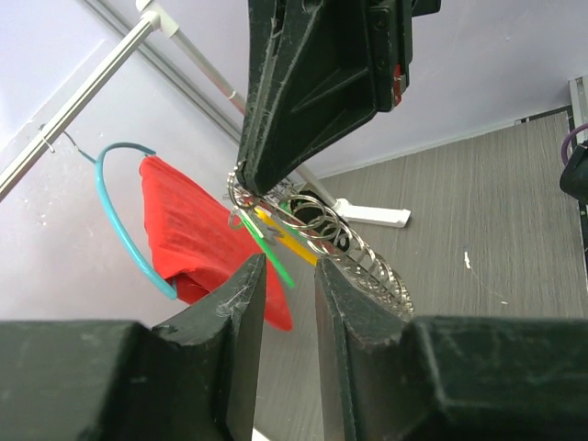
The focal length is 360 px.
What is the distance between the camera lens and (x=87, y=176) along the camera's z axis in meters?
0.71

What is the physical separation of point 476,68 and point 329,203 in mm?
382

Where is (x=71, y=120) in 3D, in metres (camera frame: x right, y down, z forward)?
(-0.293, -0.133, 0.466)

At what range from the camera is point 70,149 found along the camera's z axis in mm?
694

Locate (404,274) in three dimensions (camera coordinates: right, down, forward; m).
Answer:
(0.196, 0.093, 0.639)

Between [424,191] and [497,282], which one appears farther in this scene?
[424,191]

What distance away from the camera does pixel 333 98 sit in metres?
0.17

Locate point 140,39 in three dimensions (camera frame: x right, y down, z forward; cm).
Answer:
(-22.2, -26.1, 51.0)

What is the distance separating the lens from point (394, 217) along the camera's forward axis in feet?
2.31

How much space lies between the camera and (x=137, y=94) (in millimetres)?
801

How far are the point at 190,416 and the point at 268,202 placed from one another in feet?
0.36

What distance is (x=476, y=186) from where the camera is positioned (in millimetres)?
643

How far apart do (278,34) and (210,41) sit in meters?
0.72

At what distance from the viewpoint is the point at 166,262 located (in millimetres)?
428

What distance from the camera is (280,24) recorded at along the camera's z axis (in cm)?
15.1

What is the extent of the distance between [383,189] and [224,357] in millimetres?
765

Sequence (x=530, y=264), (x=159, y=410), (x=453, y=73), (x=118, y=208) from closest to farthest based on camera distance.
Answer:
(x=159, y=410), (x=530, y=264), (x=453, y=73), (x=118, y=208)

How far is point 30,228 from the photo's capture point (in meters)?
0.63

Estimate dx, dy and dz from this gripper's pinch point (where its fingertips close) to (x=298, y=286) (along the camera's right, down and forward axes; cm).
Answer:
(1.0, 12.5, 64.7)

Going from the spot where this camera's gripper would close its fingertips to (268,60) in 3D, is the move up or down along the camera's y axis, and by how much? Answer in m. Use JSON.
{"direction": "up", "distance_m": 0.085}

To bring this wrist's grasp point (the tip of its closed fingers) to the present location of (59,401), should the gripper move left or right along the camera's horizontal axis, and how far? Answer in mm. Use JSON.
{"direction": "left", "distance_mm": 18}

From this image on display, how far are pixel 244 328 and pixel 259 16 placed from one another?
132mm

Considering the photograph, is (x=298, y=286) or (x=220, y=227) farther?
(x=298, y=286)

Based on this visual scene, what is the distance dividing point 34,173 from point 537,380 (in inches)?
31.28

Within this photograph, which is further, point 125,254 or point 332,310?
point 125,254

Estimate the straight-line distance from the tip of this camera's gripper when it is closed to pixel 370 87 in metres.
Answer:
0.10

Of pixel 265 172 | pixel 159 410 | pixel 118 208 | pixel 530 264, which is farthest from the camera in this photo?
pixel 118 208
